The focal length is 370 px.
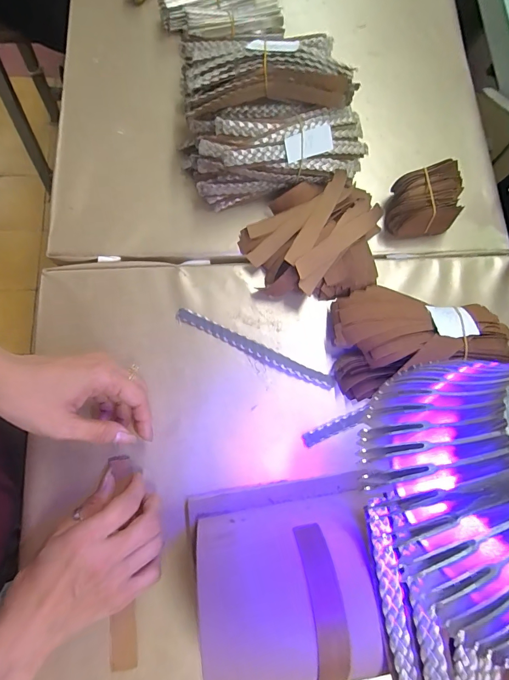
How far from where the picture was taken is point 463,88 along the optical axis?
0.478m

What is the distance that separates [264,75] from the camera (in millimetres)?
356

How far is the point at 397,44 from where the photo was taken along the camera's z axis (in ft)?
1.598

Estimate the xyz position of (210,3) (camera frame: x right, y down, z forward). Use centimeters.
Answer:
(-5.4, -41.0, 44.7)

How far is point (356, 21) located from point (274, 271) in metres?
0.374

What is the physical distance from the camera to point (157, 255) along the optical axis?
0.398m

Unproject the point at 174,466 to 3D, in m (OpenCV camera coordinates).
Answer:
(-0.075, 0.118, 0.343)

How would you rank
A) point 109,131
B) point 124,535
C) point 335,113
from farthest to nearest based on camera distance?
point 109,131 > point 335,113 > point 124,535

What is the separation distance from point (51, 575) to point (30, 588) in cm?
1.9

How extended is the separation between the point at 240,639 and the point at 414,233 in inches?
15.81

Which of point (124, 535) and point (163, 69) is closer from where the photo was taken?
point (124, 535)

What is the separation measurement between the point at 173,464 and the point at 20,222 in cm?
107.3

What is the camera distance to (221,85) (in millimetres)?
361

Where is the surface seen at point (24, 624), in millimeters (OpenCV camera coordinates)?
(-161, 199, 257)

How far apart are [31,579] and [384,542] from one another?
0.250 meters

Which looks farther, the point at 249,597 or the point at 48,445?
the point at 48,445

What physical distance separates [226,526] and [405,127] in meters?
0.513

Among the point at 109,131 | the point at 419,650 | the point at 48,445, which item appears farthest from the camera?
the point at 109,131

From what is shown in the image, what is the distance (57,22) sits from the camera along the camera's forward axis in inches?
25.74

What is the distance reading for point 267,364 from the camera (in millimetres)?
369

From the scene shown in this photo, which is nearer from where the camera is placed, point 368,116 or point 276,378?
point 276,378

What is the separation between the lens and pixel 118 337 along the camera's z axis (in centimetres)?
36.5

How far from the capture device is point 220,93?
0.363 m
